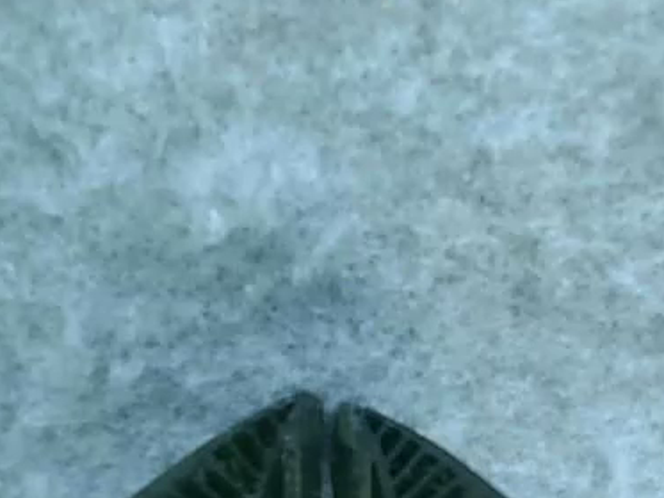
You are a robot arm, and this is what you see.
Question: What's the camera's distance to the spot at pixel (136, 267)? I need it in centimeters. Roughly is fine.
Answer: 11

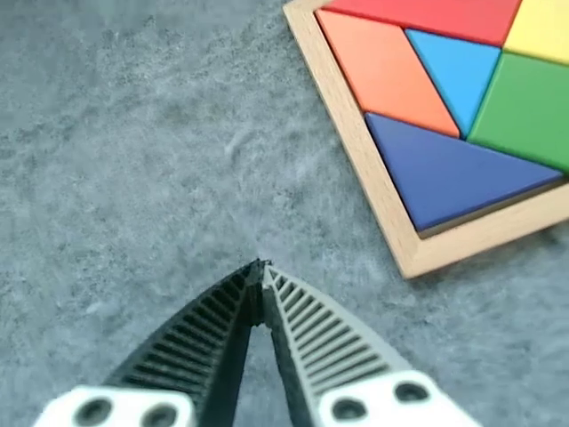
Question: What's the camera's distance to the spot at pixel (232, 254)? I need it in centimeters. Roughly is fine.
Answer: 16

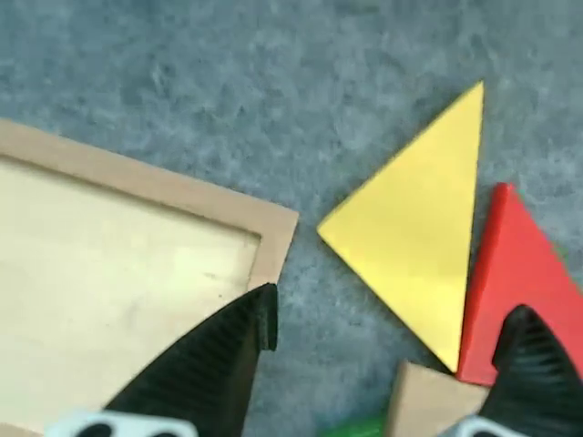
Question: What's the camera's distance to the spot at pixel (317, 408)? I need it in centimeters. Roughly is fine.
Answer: 15

